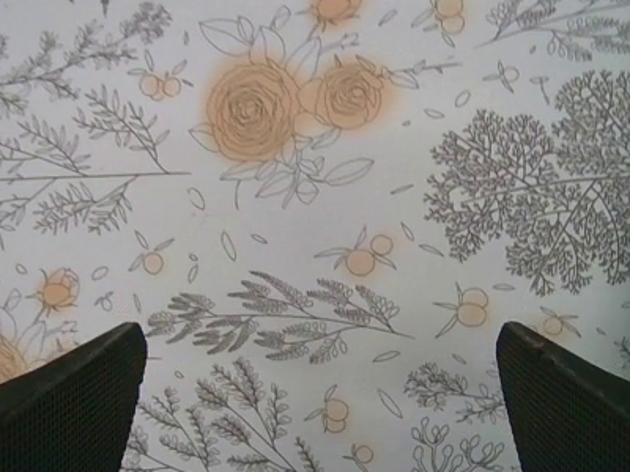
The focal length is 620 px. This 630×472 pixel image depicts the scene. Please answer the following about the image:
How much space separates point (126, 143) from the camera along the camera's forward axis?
10.69 inches

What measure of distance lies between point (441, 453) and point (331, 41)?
0.170m

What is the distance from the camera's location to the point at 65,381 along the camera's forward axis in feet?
0.344

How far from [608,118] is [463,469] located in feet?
0.471

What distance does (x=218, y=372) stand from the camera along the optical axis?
0.844 feet

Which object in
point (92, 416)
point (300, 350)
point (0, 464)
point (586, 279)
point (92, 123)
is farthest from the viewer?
point (92, 123)

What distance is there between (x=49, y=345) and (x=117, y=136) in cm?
9.8

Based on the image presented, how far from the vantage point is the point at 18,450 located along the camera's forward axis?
88 millimetres

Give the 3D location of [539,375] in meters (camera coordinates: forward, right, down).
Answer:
(0.118, 0.043, 0.027)

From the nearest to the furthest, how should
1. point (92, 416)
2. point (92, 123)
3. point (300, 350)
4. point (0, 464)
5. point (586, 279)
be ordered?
point (0, 464) < point (92, 416) < point (586, 279) < point (300, 350) < point (92, 123)

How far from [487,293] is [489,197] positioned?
0.037 meters

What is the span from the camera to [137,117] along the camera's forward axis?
271mm

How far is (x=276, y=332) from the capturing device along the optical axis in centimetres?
25.3

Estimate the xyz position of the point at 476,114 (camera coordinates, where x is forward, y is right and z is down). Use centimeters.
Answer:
(24.0, 6.2, -4.7)

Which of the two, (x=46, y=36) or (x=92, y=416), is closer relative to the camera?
(x=92, y=416)

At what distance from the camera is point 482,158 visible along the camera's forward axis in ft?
0.782

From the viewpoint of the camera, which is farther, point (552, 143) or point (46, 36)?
point (46, 36)

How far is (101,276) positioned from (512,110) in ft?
0.604

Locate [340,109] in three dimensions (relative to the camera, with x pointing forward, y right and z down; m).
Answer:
(0.252, 0.010, -0.051)

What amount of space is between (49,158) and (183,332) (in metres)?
0.100

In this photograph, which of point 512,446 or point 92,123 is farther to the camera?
point 92,123

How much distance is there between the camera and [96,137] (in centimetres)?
27.5

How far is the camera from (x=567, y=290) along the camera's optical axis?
9.02 inches
